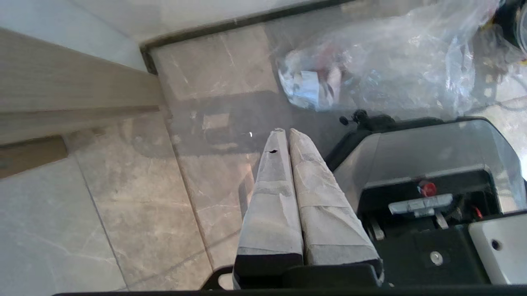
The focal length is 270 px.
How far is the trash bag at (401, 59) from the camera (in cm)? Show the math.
Physical size ~ 40.5 cm
Endpoints: (277, 60), (472, 59)
Apparent size = sqrt((472 - 277)**2 + (60 - 59)**2) = 195 px
Distance from the camera = focal length * physical size / apparent size = 270 * 40.5 / 195 = 56.1 cm
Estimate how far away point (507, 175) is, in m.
0.515
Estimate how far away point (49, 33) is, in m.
0.293
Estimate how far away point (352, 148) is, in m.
0.489
